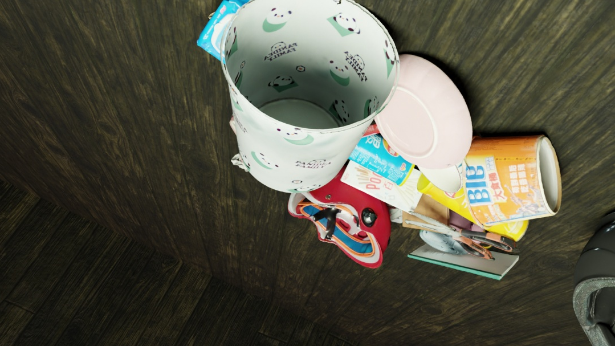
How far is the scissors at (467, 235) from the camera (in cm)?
101.5
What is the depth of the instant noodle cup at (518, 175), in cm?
81.0
